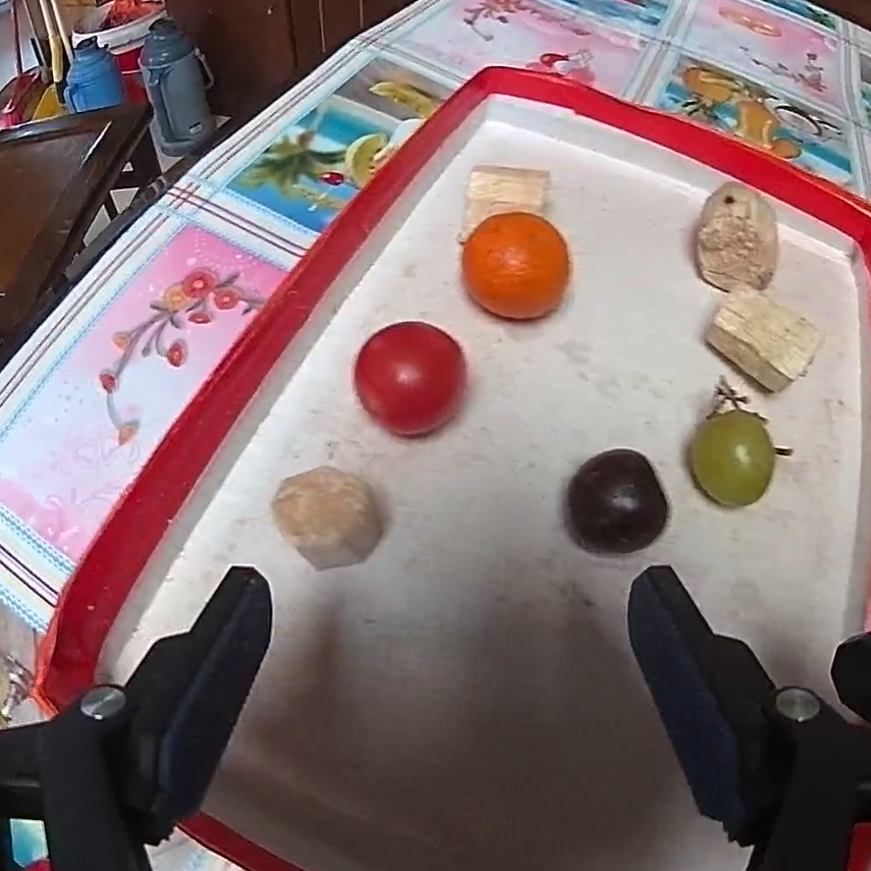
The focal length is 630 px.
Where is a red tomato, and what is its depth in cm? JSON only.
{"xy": [407, 369], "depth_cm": 16.3}
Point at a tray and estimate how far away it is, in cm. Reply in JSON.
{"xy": [447, 764], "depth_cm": 13.3}
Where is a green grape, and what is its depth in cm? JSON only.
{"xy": [730, 451], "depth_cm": 16.0}
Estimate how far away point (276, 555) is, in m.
0.160
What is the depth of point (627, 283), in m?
0.218
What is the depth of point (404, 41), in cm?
29.6
